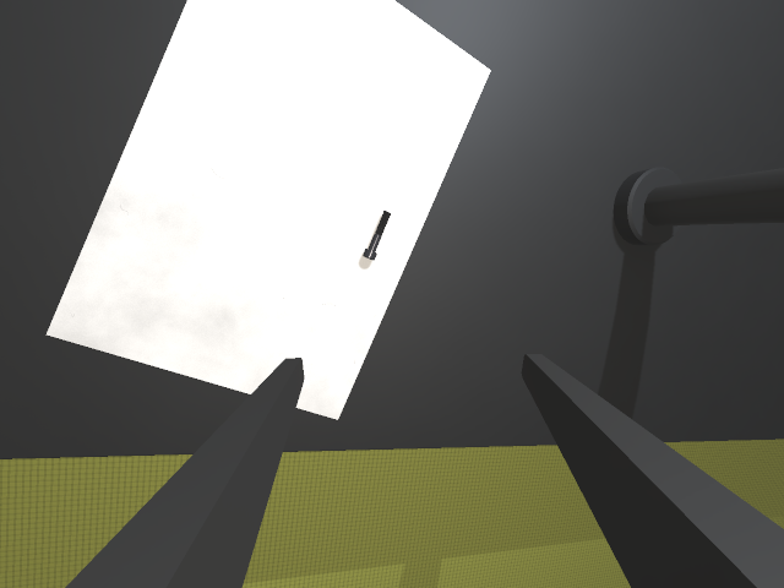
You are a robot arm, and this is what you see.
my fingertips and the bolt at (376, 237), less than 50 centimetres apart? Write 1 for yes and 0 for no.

1

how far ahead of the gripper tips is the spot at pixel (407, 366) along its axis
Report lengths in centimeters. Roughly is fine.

About 19 centimetres, forward only.

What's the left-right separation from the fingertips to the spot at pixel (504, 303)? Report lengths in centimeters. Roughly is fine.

From here, 12 centimetres right.

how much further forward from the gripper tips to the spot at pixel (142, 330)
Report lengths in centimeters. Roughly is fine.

15 centimetres in the pointing direction.

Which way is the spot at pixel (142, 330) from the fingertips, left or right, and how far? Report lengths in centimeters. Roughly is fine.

About 22 centimetres left, I think.

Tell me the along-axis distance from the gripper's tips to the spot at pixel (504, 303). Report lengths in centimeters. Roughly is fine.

23 centimetres ahead.

